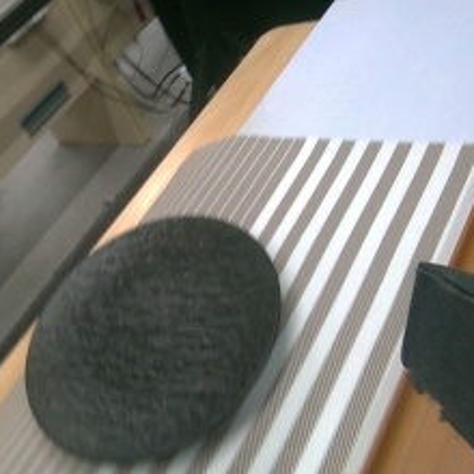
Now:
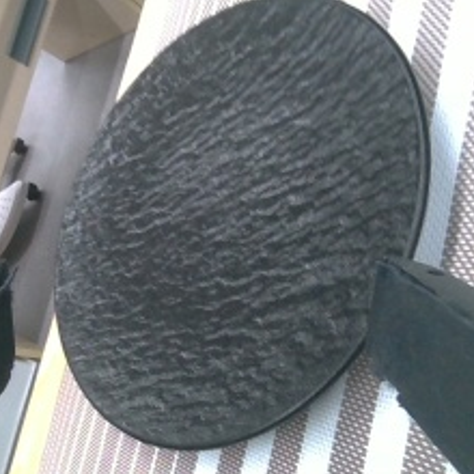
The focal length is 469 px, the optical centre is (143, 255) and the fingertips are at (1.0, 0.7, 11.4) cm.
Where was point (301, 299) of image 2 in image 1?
[191, 395]
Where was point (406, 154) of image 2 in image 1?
[264, 340]
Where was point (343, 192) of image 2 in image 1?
[232, 347]
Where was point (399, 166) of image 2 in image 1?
[260, 345]
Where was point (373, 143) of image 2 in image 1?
[253, 328]
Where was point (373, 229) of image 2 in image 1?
[239, 372]
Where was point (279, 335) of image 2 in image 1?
[172, 411]
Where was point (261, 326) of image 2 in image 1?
[164, 404]
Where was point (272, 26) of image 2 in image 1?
[227, 241]
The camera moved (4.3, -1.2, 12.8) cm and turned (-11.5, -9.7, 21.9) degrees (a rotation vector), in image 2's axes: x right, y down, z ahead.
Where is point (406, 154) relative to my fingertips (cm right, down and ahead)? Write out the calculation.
Same point in image 1: (264, 340)
Lens distortion: small
Without the rotation = (264, 340) rotated by (11.5, 9.7, -21.9) degrees = (357, 180)
Disparity in x = 357 − 406 = -49 px
Pixels from centre = 357 − 143 = 214 px
Depth = (focal length × move right − pixels from centre × move ahead) ÷ disparity = (469 × 4.3 − 214 × 12.8) ÷ (-49) = (2016.7 − 2739.2) ÷ (-49) = -722.5 ÷ (-49) = 14.7 cm
Right of the camera = (x − centre x) × depth ÷ focal length = (406 − 143) × 14.7 ÷ 469 = 8.2 cm
Down from the camera = (y − centre y) × depth ÷ focal length = (154 − 255) × 14.7 ÷ 469 = -3.2 cm
Offset = (right, down, depth) − fingertips = (8.2, -3.2, 14.7) − (1.0, 0.7, 11.4) = (7.2, -3.9, 3.3) cm
Is that point where the fingertips would close? no
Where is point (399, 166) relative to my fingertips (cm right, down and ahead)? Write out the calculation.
Same point in image 1: (260, 345)
Lens distortion: small
Without the rotation = (260, 345) rotated by (11.5, 9.7, -21.9) degrees = (355, 186)
Disparity in x = 355 − 399 = -44 px
Pixels from centre = 355 − 143 = 212 px
Depth = (focal length × move right − pixels from centre × move ahead) ÷ disparity = (469 × 4.3 − 212 × 12.8) ÷ (-44) = (2016.7 − 2713.6) ÷ (-44) = -696.9 ÷ (-44) = 15.8 cm
Right of the camera = (x − centre x) × depth ÷ focal length = (399 − 143) × 15.8 ÷ 469 = 8.6 cm
Down from the camera = (y − centre y) × depth ÷ focal length = (166 − 255) × 15.8 ÷ 469 = -3.0 cm
Offset = (right, down, depth) − fingertips = (8.6, -3.0, 15.8) − (1.0, 0.7, 11.4) = (7.6, -3.7, 4.4) cm
Is that point where the fingertips would close? no
